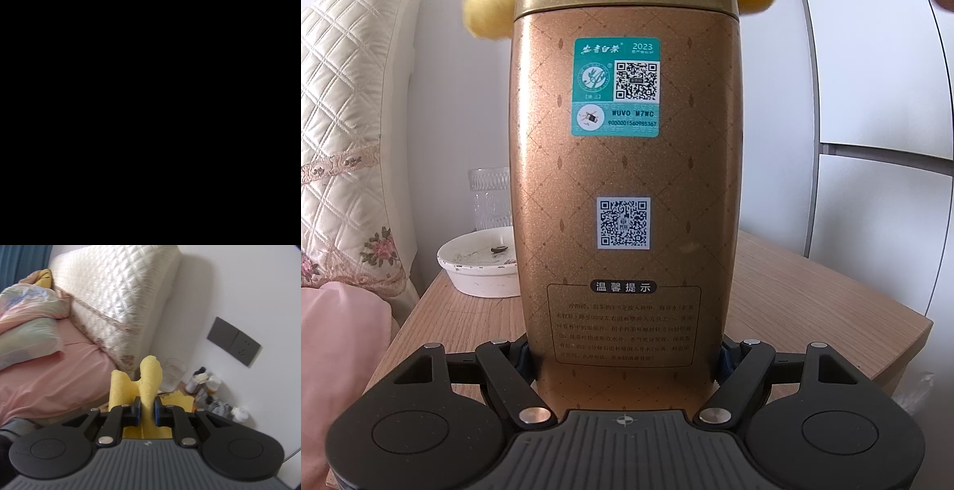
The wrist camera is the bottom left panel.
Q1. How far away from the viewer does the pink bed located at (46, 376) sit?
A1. 35.8 cm

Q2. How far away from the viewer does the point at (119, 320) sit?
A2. 46.6 cm

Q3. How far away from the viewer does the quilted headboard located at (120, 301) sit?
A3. 44.3 cm

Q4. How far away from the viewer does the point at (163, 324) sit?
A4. 52.3 cm

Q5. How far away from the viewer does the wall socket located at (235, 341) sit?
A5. 37.0 cm

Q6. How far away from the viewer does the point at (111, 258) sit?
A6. 42.4 cm

